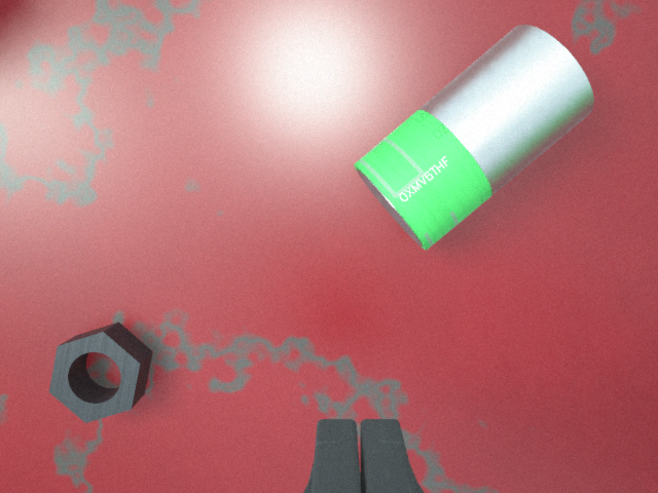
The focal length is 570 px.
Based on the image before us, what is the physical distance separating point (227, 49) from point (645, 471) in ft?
0.65

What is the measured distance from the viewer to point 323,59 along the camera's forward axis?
0.18 meters

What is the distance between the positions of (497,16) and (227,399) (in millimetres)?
151

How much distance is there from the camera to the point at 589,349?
0.622 ft

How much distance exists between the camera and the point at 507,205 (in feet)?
0.61

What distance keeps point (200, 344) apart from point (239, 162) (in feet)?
0.20

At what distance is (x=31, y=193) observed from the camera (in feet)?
0.60

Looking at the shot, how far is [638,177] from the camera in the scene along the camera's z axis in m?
0.18

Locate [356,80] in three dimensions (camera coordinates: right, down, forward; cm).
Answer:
(0.9, -5.3, 18.1)

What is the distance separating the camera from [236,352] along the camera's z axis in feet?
0.62

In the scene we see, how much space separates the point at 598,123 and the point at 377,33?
3.01 inches

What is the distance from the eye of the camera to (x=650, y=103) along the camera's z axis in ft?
0.60

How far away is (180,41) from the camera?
179mm

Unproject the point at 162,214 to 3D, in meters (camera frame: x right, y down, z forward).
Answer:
(-0.054, -0.010, 0.184)
